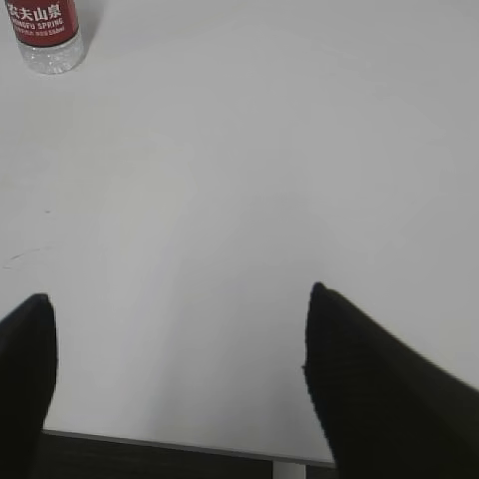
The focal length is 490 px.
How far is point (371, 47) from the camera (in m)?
0.526
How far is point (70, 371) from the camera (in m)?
0.325
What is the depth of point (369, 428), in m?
0.089
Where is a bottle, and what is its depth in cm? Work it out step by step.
Pixel: (47, 29)
Endpoints: (17, 40), (78, 25)
Apparent size = sqrt((78 - 17)^2 + (40 - 25)^2) = 63 px
True size ≈ 5.9 cm
Depth = focal length * true size / apparent size = 490 * 5.9 / 63 = 45.9 cm
